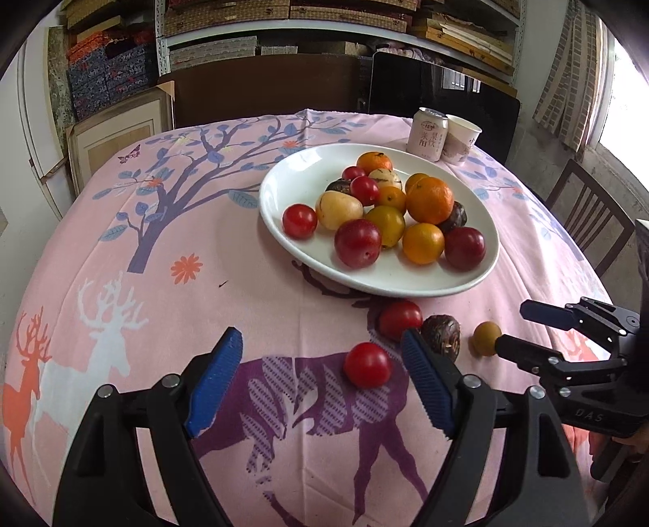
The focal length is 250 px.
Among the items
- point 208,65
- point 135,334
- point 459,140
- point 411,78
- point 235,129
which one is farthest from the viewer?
point 411,78

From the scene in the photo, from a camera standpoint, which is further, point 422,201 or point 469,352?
point 422,201

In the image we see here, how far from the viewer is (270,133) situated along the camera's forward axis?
408 mm

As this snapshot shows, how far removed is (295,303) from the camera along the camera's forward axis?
18.9 centimetres

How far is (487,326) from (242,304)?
0.195 m

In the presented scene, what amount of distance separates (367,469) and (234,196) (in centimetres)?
29.6

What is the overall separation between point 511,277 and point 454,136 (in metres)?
0.276

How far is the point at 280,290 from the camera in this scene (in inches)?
7.71

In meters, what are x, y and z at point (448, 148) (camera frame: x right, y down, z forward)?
(0.234, -0.218, 0.378)

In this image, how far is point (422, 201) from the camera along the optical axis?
0.666 ft

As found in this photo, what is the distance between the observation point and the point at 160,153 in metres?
0.362

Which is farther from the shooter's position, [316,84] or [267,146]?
[316,84]

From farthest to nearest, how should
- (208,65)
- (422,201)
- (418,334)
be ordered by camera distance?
1. (208,65)
2. (422,201)
3. (418,334)

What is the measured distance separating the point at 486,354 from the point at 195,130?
0.596m

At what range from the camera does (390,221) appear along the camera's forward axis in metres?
0.205

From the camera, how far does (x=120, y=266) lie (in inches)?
7.78

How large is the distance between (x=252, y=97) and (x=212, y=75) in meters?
0.216

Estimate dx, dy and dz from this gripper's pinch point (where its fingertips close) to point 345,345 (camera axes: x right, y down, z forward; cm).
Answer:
(1.8, 2.1, 4.1)

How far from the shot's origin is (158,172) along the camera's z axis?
0.319 metres

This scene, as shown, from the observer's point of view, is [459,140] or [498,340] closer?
[498,340]

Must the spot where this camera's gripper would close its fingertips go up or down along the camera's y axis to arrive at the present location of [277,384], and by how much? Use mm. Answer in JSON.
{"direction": "down", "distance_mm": 43}

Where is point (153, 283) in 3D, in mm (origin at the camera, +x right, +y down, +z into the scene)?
(-152, 15, 190)

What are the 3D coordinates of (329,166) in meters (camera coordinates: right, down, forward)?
(0.011, -0.132, 0.307)

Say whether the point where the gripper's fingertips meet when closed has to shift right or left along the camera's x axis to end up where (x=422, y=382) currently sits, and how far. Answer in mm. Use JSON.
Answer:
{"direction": "right", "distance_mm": 41}

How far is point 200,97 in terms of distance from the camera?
31.41 inches

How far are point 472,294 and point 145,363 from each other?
28.9 cm

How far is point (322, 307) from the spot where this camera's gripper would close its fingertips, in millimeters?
58
